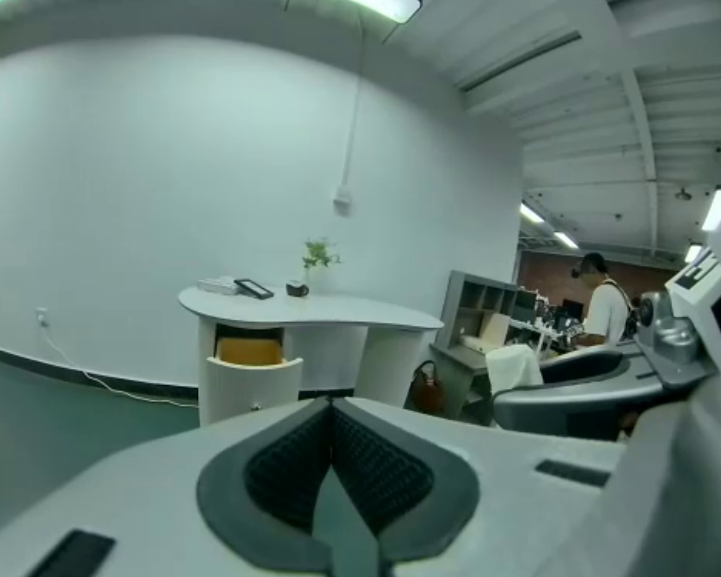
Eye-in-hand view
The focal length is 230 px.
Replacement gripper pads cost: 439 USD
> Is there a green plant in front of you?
Yes, there is.
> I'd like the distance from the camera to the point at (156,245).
35.4in, roughly.
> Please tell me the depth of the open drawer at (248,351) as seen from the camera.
Approximately 30.4in.
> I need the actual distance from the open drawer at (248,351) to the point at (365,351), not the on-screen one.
Estimated: 24.0in.
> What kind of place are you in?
An indoor office or workshop
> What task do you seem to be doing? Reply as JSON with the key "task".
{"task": "opening or closing the drawer of a white desk"}
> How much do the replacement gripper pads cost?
The replacement gripper pads cost 439 USD.
